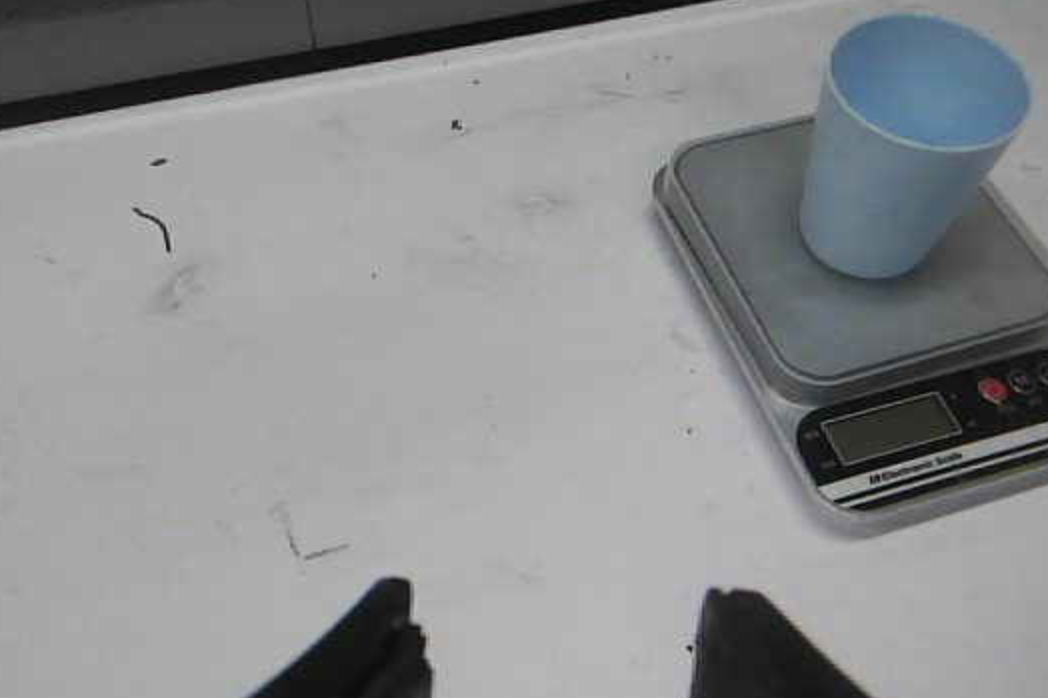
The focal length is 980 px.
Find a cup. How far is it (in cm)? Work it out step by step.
Location: (927, 101)
Edges: (822, 93), (971, 194)
Size in pixels = sqrt((971 - 822)^2 + (194 - 93)^2) = 180 px
Physical size: about 6.7 cm
Depth = focal length * physical size / size in pixels = 980 * 6.7 / 180 = 36.5 cm
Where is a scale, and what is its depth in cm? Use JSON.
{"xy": [923, 393], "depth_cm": 40.6}
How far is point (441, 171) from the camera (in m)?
0.49
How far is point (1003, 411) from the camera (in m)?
0.41
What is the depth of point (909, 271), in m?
0.42
